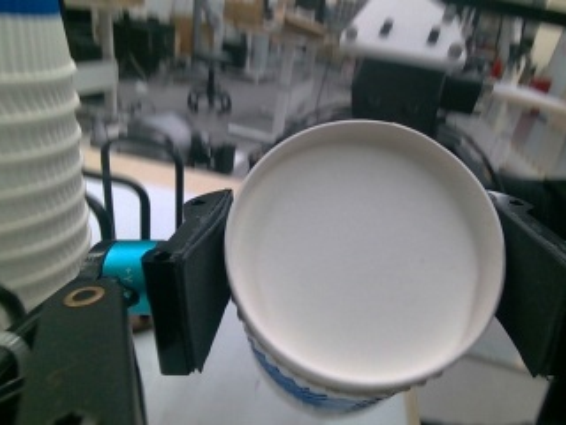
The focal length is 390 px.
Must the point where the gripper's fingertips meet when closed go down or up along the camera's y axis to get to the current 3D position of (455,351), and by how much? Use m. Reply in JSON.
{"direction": "down", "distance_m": 0.021}

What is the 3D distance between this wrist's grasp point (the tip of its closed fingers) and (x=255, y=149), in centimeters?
259.7

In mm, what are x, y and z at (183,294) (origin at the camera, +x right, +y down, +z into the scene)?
(-19, 15, 74)

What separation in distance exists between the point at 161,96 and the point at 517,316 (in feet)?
11.78

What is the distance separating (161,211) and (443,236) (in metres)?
0.44

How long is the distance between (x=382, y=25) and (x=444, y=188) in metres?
0.10

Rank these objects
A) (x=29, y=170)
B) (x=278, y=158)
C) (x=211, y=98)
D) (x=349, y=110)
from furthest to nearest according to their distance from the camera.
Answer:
(x=211, y=98), (x=349, y=110), (x=29, y=170), (x=278, y=158)

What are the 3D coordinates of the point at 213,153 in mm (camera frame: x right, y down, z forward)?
(-361, -312, 2066)

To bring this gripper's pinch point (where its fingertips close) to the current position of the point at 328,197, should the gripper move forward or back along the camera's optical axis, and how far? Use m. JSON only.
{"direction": "back", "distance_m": 0.019}

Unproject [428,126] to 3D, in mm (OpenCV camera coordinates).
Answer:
(71, -41, 179)

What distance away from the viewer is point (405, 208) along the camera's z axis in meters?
0.09

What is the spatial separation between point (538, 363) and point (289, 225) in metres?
0.06

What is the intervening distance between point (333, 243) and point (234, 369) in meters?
0.24

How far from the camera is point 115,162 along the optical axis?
0.60 meters

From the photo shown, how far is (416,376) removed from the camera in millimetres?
76

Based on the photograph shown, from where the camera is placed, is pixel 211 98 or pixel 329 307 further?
pixel 211 98

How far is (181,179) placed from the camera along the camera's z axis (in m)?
0.34

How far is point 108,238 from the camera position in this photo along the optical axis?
0.790 feet

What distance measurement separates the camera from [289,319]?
83 mm

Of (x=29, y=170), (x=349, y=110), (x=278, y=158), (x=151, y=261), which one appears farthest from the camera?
(x=349, y=110)

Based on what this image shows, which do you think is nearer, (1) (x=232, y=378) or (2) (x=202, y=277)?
(2) (x=202, y=277)

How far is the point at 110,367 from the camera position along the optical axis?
54 millimetres

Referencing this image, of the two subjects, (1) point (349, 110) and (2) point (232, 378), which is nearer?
(1) point (349, 110)

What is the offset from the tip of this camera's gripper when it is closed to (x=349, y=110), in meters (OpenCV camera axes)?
(0.018, -0.065, 0.103)

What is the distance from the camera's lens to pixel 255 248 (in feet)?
0.29

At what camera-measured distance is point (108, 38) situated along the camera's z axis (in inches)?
101.77

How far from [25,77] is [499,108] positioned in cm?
346.8
